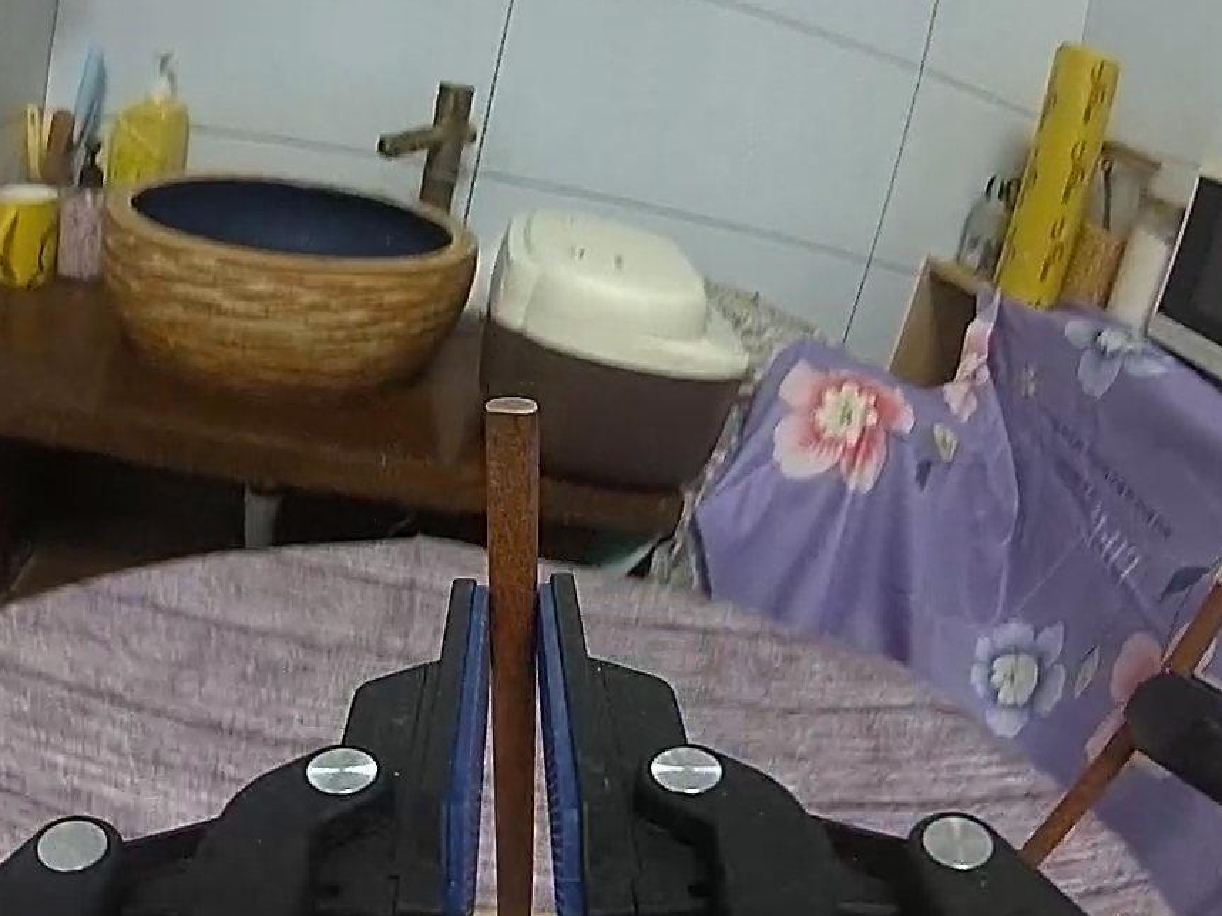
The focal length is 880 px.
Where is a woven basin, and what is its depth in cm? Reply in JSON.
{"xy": [292, 281], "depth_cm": 69.6}
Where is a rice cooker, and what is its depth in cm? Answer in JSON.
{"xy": [606, 338], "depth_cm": 68.3}
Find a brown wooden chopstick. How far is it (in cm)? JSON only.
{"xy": [509, 566], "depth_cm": 11.3}
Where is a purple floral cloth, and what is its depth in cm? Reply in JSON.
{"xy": [1154, 537], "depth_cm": 70.5}
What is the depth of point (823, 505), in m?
0.76
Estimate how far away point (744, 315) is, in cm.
102.0
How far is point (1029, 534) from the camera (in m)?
0.88
